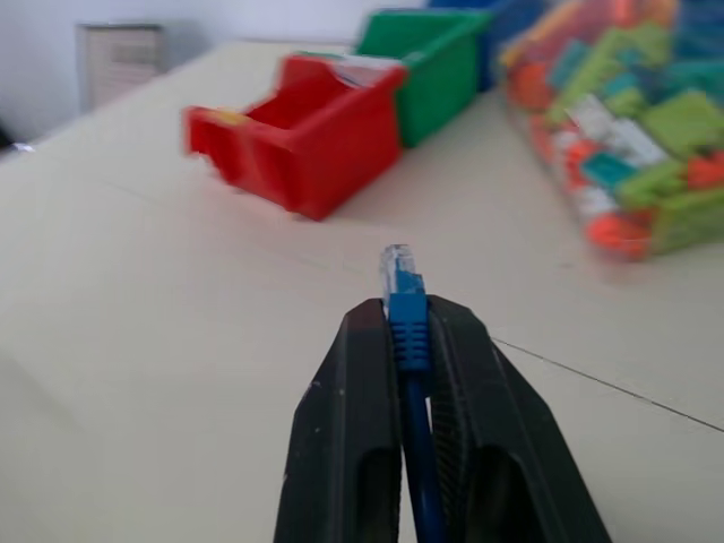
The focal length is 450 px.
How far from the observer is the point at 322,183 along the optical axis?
0.34 meters

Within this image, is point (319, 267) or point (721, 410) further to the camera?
point (319, 267)

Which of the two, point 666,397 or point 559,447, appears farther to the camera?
point 666,397

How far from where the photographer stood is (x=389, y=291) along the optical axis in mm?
93

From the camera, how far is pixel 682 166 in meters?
0.24

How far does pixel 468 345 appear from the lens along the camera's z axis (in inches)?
2.89

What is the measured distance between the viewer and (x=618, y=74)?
272mm

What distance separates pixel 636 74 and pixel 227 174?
318 mm

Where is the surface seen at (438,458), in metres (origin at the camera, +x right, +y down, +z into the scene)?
(0.013, 0.030, 0.071)

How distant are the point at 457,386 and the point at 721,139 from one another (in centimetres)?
25.7

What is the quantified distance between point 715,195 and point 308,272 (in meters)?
0.24

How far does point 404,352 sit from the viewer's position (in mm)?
80

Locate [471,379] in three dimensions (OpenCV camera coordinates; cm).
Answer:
(1.7, 1.6, 6.7)

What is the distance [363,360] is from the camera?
7.0 cm

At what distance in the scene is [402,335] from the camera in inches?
3.25

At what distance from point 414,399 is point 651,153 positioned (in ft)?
0.80

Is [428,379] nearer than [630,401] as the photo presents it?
Yes

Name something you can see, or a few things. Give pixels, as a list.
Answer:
- blue Ethernet cable (398, 296)
